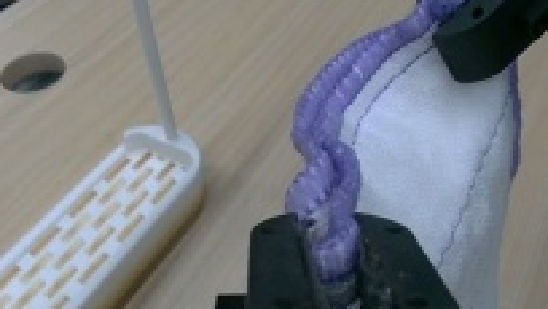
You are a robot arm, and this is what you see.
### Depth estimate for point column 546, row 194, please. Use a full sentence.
From the viewpoint of this photo, point column 546, row 194 is 35.9 cm away.

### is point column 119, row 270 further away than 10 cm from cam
yes

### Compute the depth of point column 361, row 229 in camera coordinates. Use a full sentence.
The range from the camera to point column 361, row 229 is 10.1 cm.

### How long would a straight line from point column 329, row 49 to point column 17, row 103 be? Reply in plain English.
Straight-line distance, point column 329, row 49 to point column 17, row 103: 23.6 cm.

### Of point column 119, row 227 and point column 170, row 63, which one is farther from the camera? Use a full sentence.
Of the two, point column 170, row 63 and point column 119, row 227, the farther is point column 170, row 63.

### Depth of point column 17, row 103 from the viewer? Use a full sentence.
From the viewpoint of this photo, point column 17, row 103 is 43.1 cm away.

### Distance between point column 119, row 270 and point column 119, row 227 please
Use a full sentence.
The vector from point column 119, row 270 to point column 119, row 227 has a length of 3.6 cm.

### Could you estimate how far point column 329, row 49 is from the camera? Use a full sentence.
In camera coordinates, point column 329, row 49 has a depth of 46.5 cm.

